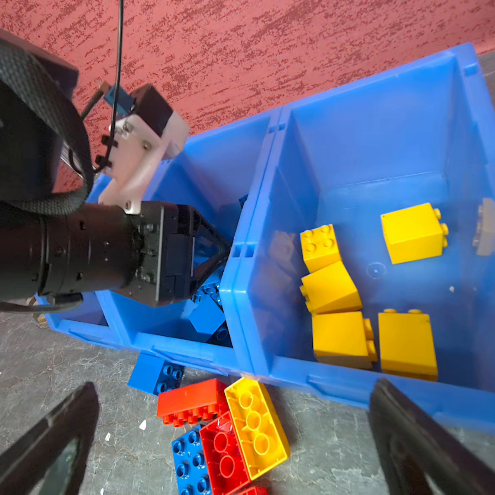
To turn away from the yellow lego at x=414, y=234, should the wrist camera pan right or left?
Left.
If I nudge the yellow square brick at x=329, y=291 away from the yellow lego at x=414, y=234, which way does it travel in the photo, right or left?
Left.
